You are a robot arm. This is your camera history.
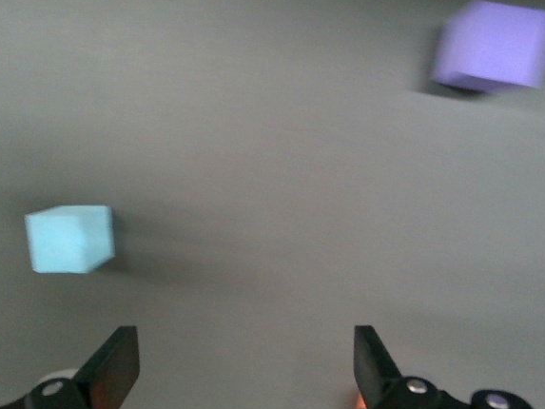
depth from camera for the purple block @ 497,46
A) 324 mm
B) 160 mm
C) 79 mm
A
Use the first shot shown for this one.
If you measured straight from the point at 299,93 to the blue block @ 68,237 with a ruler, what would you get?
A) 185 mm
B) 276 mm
B
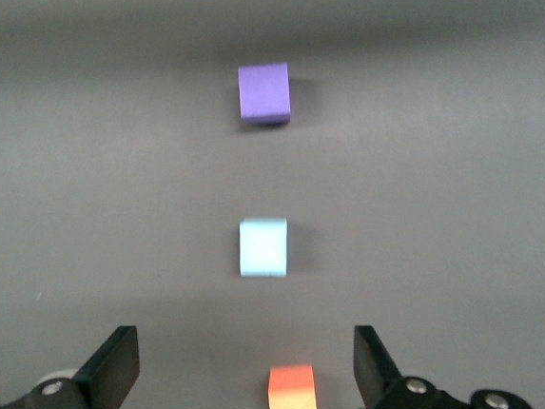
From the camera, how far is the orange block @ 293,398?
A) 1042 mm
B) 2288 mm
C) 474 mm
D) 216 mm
C
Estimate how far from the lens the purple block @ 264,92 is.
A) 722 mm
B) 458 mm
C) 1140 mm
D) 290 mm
B
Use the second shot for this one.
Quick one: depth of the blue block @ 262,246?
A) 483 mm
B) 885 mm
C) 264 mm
A
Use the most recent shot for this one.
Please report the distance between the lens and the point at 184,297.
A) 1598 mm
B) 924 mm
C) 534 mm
C
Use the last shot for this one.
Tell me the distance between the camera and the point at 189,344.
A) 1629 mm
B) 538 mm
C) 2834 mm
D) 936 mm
B
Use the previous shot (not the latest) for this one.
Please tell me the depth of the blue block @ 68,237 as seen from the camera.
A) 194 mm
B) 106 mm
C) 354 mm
C
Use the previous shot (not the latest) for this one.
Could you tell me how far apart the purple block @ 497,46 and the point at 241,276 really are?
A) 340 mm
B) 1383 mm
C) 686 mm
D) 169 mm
A
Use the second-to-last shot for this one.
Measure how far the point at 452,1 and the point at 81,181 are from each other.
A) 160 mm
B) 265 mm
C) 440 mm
C
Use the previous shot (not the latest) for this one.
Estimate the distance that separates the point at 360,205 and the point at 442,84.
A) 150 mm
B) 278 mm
A
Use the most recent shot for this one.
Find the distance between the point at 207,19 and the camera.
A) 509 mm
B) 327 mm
A
